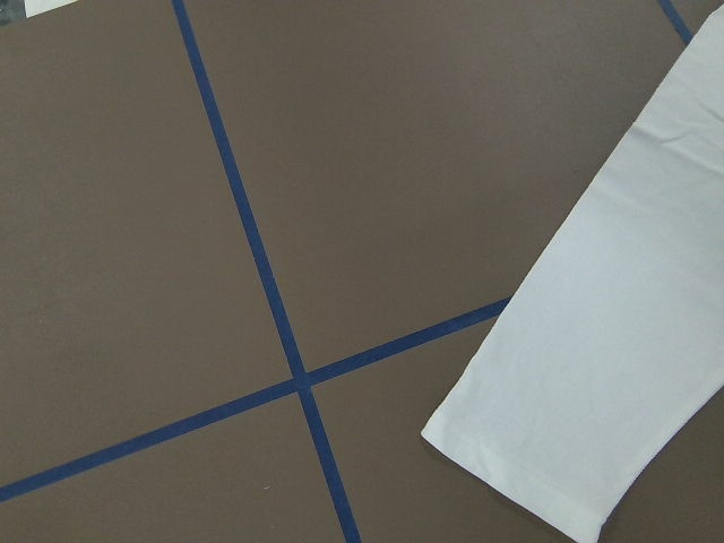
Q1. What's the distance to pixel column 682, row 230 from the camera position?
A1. 39.8 centimetres.

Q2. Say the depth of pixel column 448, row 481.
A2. 35.9 centimetres.

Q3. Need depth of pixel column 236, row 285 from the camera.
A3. 40.1 centimetres.

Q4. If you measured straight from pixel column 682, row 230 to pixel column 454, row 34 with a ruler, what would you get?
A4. 24.5 centimetres.

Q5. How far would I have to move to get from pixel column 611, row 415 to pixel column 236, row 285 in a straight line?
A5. 28.5 centimetres.

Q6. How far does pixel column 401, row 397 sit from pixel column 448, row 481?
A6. 6.4 centimetres.

